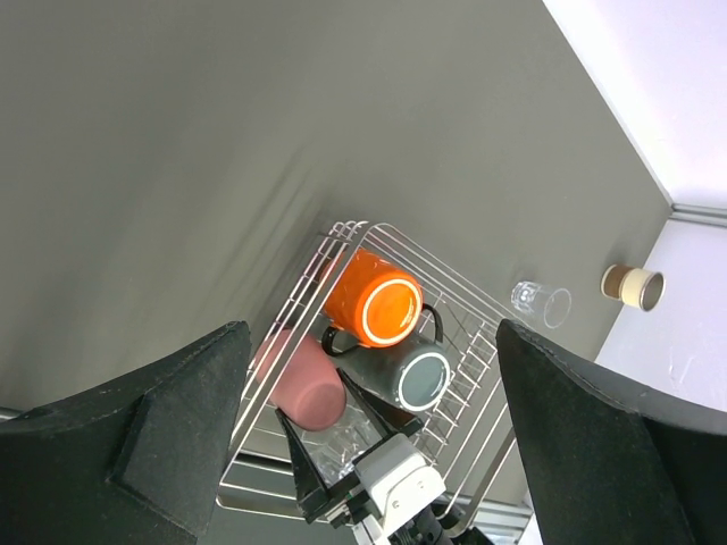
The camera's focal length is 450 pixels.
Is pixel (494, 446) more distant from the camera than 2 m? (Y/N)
N
